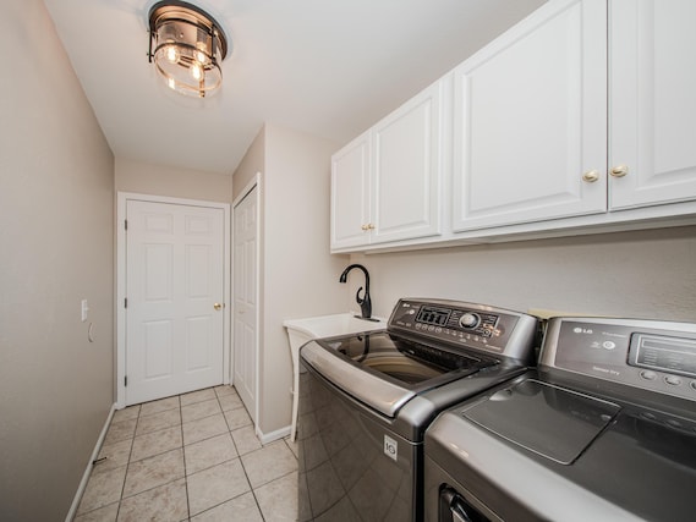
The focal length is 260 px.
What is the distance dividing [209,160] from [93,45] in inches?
53.4

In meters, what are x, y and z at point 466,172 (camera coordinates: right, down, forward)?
(0.48, -0.35, 1.05)

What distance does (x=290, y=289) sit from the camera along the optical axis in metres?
2.06

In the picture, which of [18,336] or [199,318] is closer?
[18,336]

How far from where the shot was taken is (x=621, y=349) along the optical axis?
2.29 feet

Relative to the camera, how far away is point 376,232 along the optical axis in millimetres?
1507

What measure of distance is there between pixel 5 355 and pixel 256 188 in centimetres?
164

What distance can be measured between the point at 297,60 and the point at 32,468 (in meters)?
2.13

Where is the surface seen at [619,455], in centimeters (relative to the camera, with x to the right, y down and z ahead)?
(48, 34, 45)

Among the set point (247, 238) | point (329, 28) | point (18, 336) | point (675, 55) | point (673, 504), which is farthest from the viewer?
point (247, 238)

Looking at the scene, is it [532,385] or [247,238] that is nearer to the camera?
[532,385]

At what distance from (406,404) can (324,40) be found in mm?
1580

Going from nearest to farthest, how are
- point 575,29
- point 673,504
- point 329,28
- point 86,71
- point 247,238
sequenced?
1. point 673,504
2. point 575,29
3. point 329,28
4. point 86,71
5. point 247,238

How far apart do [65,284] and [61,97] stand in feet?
3.13

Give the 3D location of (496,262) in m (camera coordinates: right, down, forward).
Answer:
(0.72, 0.01, 1.27)

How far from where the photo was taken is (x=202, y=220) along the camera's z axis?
2.91 metres

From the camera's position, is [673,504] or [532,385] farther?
[532,385]

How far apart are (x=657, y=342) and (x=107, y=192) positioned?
134 inches

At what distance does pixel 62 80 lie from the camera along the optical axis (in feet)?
4.47

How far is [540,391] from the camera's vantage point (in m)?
0.71

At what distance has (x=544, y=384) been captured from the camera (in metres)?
0.75

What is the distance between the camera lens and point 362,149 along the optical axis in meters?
1.61

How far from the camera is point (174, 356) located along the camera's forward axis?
276 cm
